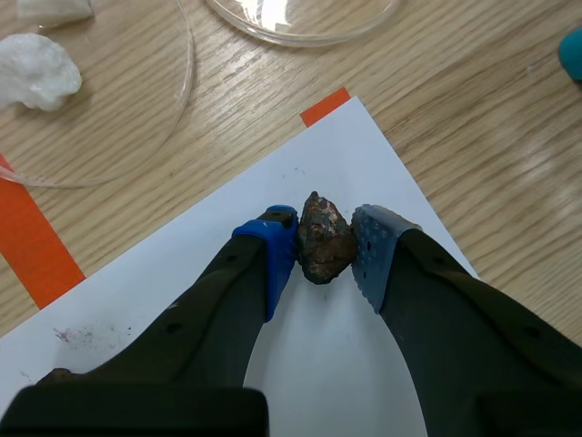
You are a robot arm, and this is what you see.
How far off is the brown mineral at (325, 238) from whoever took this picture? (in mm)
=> Depth: 130 millimetres.
